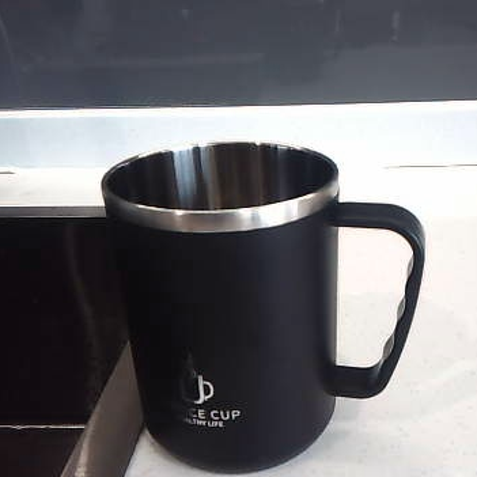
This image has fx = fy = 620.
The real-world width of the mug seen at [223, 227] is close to 11 centimeters.
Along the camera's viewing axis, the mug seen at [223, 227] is 19 centimeters out.
